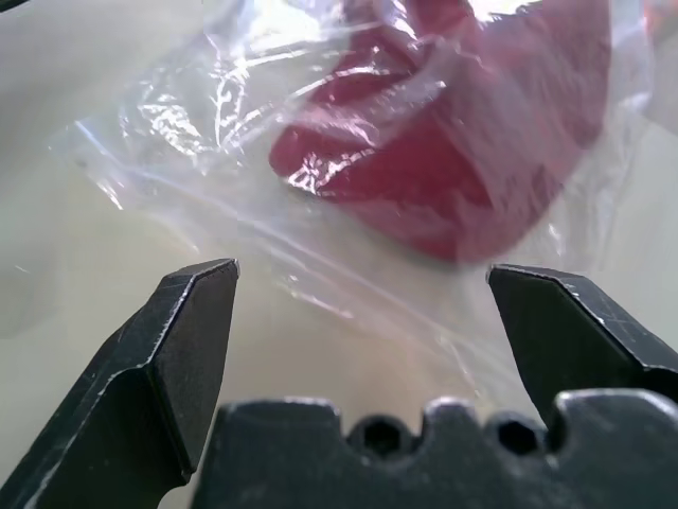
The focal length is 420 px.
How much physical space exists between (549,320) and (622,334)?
0.014 meters

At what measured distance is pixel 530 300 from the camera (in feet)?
0.270

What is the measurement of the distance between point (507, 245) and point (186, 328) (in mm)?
149

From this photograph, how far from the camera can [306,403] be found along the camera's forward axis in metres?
0.053

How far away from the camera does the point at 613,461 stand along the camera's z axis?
0.044 m

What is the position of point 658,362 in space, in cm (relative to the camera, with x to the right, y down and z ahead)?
(4.5, 1.5, 5.7)

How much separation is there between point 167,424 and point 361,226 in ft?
0.412

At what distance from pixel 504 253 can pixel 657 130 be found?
11.5cm

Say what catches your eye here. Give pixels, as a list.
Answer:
- cap [445,160]

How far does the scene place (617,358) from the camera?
0.199ft

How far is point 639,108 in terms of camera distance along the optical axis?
215mm

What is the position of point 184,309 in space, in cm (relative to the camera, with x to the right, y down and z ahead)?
(-2.4, 0.9, 6.8)

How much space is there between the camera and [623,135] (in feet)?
0.686

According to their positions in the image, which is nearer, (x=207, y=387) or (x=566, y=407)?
(x=566, y=407)

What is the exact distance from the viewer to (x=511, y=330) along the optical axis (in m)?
0.091

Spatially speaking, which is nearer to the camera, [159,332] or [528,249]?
[159,332]

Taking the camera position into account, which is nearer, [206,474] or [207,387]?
[206,474]

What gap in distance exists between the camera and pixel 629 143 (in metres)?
0.207
